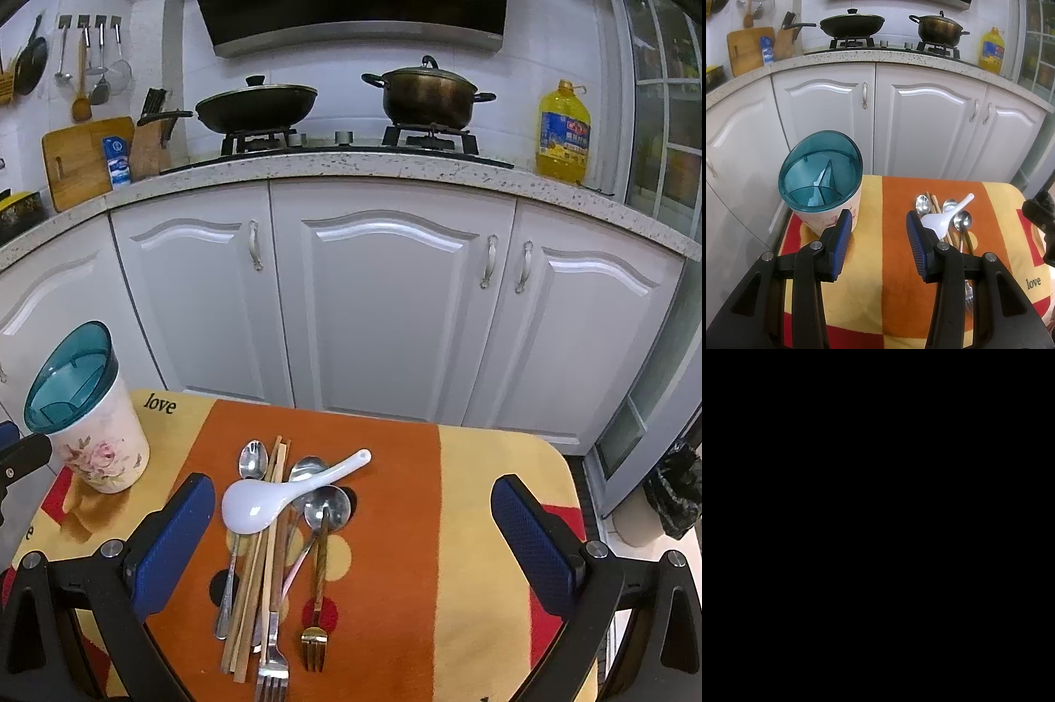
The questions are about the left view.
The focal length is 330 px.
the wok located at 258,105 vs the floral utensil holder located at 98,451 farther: the wok
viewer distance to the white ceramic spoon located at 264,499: 10.1 inches
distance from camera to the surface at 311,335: 29.4 inches
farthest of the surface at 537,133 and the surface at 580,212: the surface at 537,133
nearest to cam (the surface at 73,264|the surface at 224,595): the surface at 224,595
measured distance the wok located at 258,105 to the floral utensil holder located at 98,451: 30.8 inches
